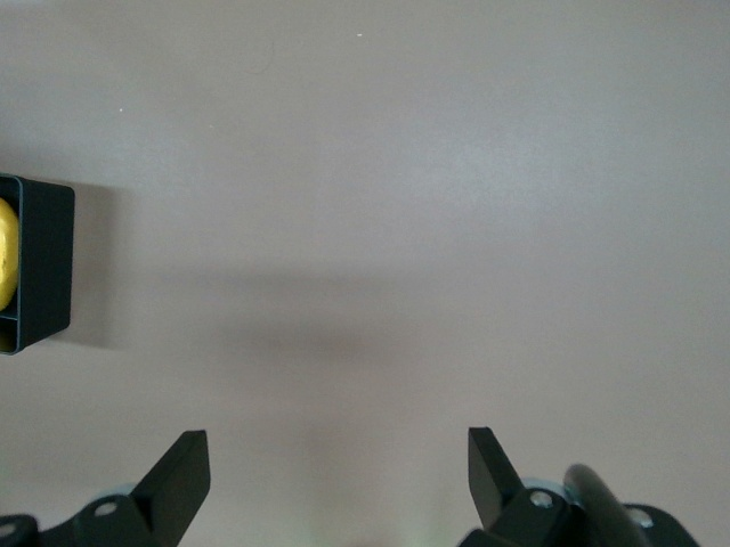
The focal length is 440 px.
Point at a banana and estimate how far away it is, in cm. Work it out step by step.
Position in the image: (5, 256)
Endpoints: (9, 205), (9, 302)
Size in the image = 302 − 205 = 97 px
Actual size ≈ 13.1 cm
Depth = focal length × actual size / size in the image = 440 × 13.1 / 97 = 59.4 cm
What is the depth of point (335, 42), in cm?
59.5
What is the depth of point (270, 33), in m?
0.60
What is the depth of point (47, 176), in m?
0.67
